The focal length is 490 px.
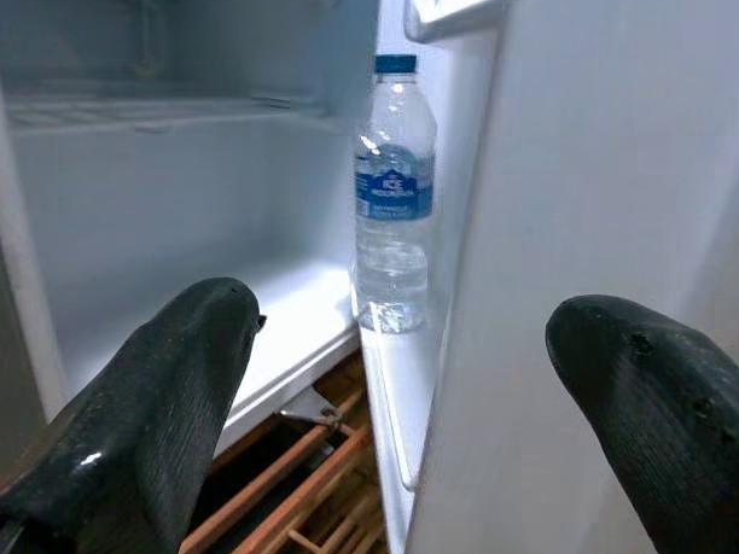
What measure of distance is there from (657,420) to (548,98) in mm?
91

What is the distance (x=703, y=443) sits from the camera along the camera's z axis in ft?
0.21

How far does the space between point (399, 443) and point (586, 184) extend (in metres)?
0.21

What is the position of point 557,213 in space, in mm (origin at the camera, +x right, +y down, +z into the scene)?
(54, -18, 140)

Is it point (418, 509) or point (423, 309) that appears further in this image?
point (423, 309)

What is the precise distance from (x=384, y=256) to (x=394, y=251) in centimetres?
1.0

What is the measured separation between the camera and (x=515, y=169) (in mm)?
139

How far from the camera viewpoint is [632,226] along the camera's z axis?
13.4cm

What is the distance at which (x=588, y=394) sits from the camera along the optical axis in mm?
92

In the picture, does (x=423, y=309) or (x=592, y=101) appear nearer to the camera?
(x=592, y=101)

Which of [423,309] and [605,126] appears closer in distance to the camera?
[605,126]

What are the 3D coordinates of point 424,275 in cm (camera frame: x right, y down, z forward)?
(4.5, -0.1, 40.4)

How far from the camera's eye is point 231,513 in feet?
0.99

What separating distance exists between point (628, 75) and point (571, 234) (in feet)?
0.14

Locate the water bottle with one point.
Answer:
(394, 199)

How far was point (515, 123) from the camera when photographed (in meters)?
0.13

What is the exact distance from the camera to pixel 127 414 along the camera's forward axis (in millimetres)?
58

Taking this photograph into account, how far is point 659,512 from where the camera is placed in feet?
0.25
